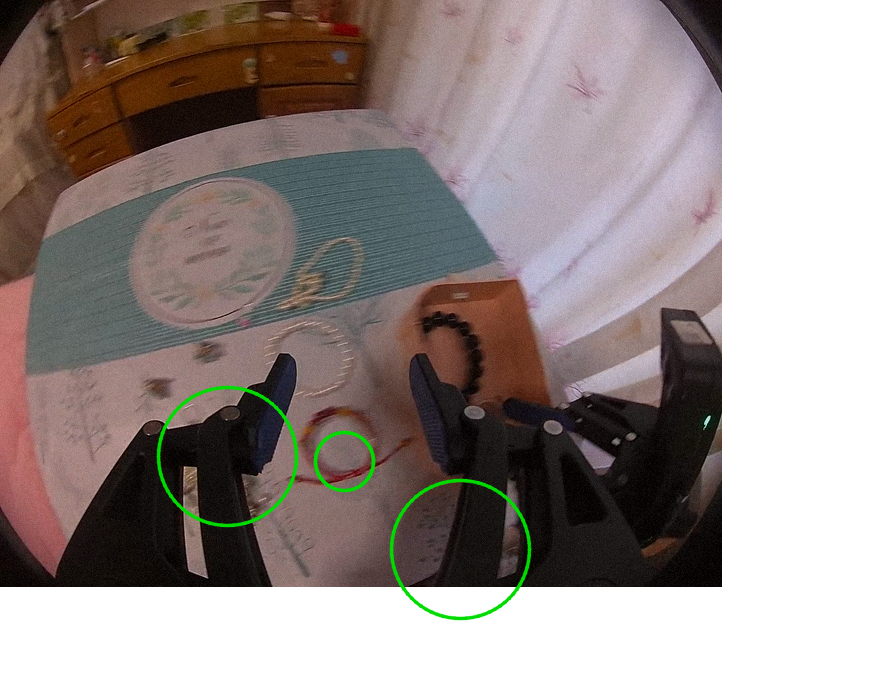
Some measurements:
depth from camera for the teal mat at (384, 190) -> Approx. 0.344m.
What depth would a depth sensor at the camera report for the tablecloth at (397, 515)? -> Approx. 0.174m.
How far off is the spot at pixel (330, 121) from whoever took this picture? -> Approx. 0.413m.
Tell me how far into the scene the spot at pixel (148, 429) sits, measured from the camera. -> Approx. 0.061m.
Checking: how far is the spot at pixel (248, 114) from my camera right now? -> Approx. 0.762m.
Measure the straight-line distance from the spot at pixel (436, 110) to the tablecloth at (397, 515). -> Approx. 0.679m.
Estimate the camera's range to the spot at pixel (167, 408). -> Approx. 0.187m.
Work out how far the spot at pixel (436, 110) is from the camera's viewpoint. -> Approx. 0.502m.
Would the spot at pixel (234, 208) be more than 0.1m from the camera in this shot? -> Yes.
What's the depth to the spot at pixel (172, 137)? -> Approx. 0.719m.
